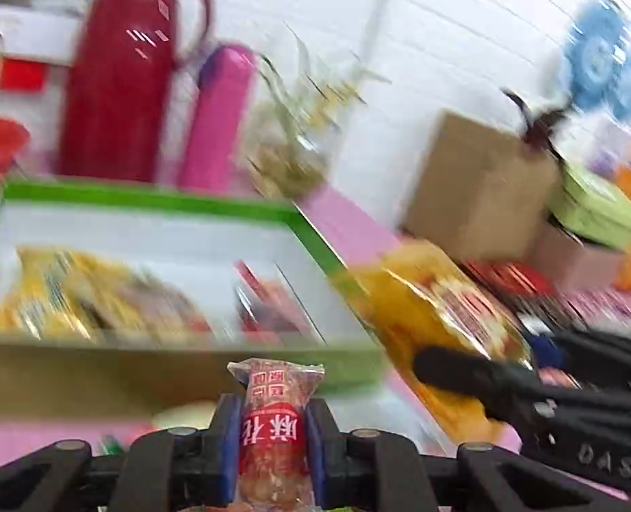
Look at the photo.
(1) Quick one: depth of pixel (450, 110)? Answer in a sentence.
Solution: Pixel (450, 110) sits 939 millimeters from the camera.
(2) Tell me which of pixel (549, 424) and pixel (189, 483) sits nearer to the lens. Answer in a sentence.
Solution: Of pixel (189, 483) and pixel (549, 424), the one nearer the lens is pixel (189, 483).
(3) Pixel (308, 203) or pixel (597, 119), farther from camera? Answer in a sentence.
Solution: Ranking pixel (308, 203) and pixel (597, 119) by depth, the farther comes out as pixel (597, 119).
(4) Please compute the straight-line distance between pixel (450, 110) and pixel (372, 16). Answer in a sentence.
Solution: Taking depth into account, pixel (450, 110) and pixel (372, 16) are 267 millimeters apart.
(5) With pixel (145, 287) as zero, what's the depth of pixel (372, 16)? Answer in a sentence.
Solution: From the viewpoint, pixel (372, 16) is farther than pixel (145, 287) by approximately 408 millimeters.
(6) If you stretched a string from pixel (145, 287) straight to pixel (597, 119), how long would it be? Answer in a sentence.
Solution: The estimated distance from pixel (597, 119) to pixel (145, 287) is 1299 millimeters.
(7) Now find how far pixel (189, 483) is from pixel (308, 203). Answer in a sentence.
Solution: A string stretched from pixel (308, 203) to pixel (189, 483) would measure 657 millimeters.
